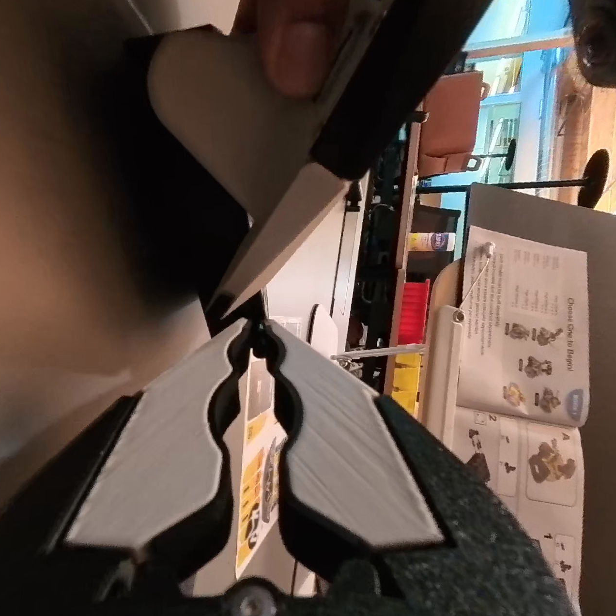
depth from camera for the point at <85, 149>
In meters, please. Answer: 0.120 meters
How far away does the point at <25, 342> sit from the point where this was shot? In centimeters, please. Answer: 9.9 centimeters
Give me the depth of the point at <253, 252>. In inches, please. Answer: 4.9 inches
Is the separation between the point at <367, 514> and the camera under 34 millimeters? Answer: No
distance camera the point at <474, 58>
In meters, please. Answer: 5.692 meters
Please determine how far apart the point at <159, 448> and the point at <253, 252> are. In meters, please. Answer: 0.069 meters
